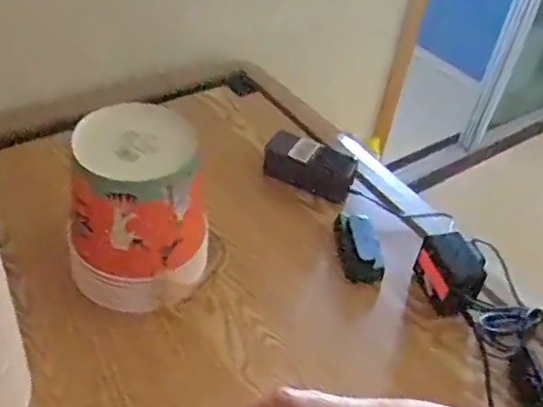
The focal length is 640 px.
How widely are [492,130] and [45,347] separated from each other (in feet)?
6.76

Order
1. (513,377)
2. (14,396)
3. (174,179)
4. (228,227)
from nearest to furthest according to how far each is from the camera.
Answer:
(14,396), (174,179), (513,377), (228,227)

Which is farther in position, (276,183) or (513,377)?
(276,183)

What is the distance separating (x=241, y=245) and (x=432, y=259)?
0.790ft

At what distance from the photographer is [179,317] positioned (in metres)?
0.73

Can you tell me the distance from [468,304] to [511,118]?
1.78 meters

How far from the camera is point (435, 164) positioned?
2.35m

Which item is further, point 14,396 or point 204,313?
point 204,313

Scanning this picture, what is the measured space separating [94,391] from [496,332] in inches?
18.27

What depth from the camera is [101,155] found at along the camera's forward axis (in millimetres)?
645

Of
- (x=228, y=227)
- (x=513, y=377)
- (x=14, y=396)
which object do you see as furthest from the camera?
(x=228, y=227)

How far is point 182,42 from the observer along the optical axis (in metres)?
1.29

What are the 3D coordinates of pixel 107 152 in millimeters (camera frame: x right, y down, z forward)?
(-168, -52, 653)

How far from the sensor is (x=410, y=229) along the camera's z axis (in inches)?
34.96

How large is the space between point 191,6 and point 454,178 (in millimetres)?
1668

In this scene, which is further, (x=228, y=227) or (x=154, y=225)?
(x=228, y=227)

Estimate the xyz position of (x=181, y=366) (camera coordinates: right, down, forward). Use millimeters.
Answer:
(-98, 177, 692)

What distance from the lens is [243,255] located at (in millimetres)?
823

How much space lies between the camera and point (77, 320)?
0.72 m

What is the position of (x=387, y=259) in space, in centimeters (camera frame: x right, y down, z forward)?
(15.1, 7.3, 83.8)

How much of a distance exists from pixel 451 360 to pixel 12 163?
66.1 centimetres

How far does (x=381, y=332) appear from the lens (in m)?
0.77

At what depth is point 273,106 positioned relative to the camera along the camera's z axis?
105.7 centimetres
